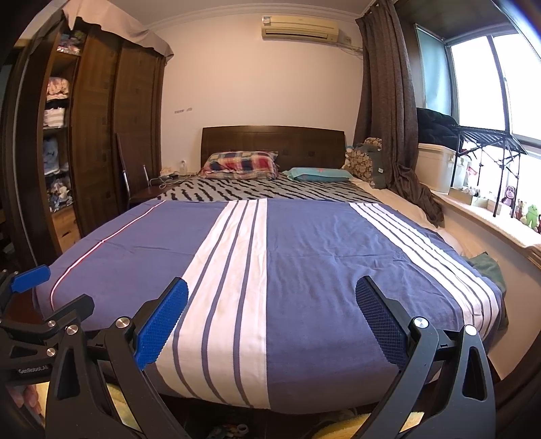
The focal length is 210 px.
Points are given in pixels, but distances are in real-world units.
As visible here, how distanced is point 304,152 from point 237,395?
6.695 feet

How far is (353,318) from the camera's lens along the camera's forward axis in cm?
33.0

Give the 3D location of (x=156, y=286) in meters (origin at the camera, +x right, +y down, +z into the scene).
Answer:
(-0.255, 0.143, 0.405)

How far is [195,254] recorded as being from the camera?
550 mm

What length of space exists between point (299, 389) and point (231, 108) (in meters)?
2.256

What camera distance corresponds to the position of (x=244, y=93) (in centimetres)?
186.2

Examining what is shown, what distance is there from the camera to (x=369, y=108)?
1736 mm

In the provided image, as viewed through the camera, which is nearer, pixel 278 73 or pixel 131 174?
pixel 131 174

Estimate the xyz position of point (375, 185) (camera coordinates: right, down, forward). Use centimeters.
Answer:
(85.8, -30.2, 152.6)

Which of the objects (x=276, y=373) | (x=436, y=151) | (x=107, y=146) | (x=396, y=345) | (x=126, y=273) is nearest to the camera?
(x=396, y=345)

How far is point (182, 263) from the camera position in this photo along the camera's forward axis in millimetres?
502

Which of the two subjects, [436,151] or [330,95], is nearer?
[436,151]

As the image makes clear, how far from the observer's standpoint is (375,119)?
1.665 m

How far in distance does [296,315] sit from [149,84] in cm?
244.7

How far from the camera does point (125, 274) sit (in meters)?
0.429

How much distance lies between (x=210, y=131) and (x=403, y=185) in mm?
1839

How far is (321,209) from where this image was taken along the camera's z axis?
3.138 feet

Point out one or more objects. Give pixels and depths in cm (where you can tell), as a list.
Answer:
- brown curtain (388,108): 128.8 cm
- air conditioner (299,30)
- green cloth (487,266)
- plaid pillow (240,164): 169.3 cm
- teal pillow (320,176): 166.1 cm
- dark headboard (270,142): 197.4 cm
